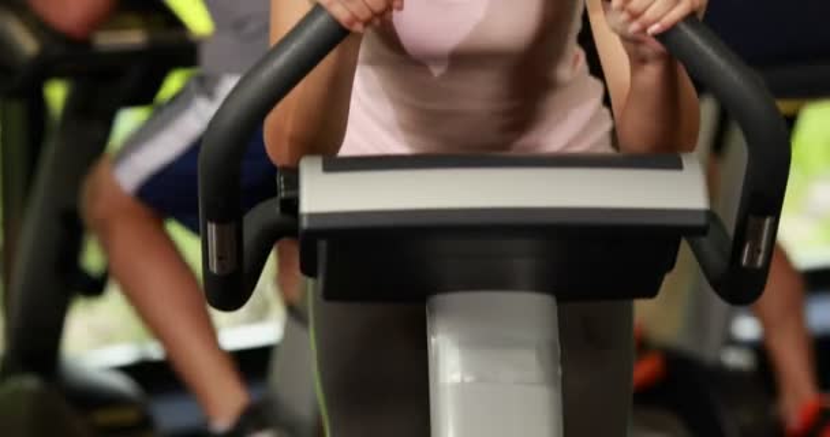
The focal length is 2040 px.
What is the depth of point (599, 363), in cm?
225.8
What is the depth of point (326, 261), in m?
2.064
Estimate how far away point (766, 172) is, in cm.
203.0
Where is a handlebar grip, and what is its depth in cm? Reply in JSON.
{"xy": [762, 163], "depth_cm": 202.4}
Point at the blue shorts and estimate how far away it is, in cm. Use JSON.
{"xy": [179, 153], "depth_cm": 294.7}
